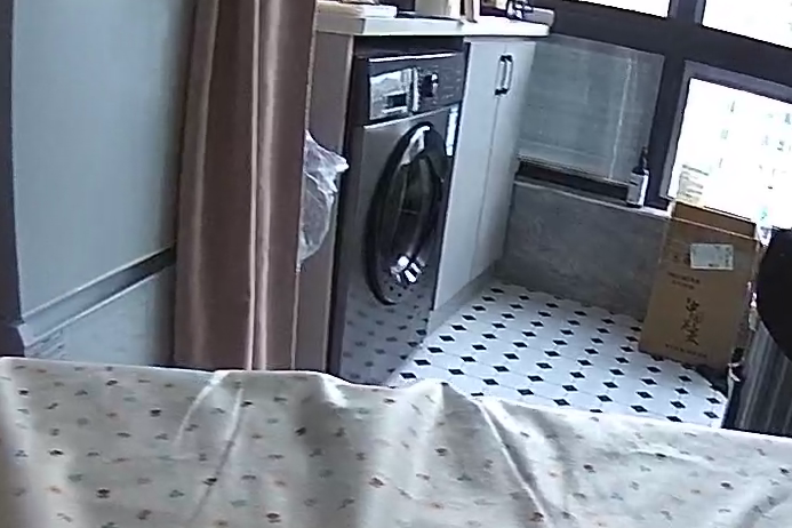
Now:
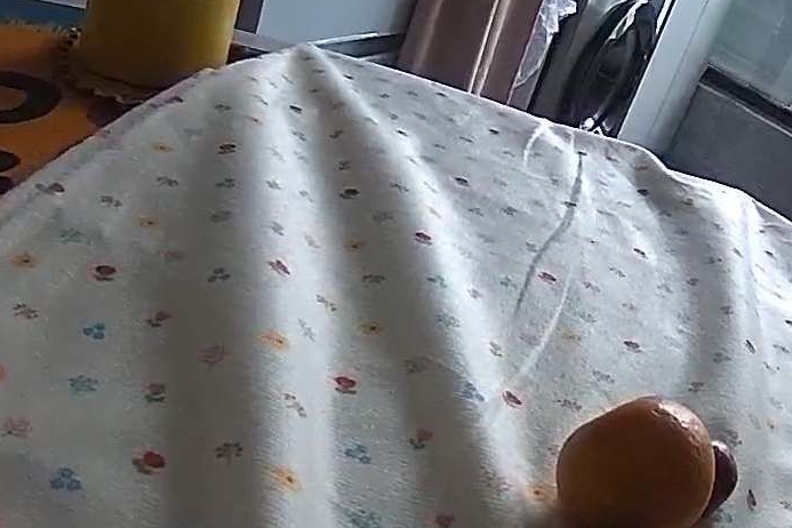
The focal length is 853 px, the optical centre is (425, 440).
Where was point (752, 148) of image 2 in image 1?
[582, 230]
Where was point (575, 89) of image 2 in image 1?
[377, 236]
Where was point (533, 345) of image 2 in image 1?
out of view
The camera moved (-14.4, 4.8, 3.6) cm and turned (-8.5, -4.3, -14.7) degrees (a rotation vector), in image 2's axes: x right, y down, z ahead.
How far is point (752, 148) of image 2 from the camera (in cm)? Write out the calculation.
In image 1: (582, 230)
Lens distortion: too large to triangulate
Depth ≈ 257.9 cm
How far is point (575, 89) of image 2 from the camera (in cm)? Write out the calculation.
In image 1: (377, 236)
Lens distortion: too large to triangulate
Depth ≈ 171.1 cm
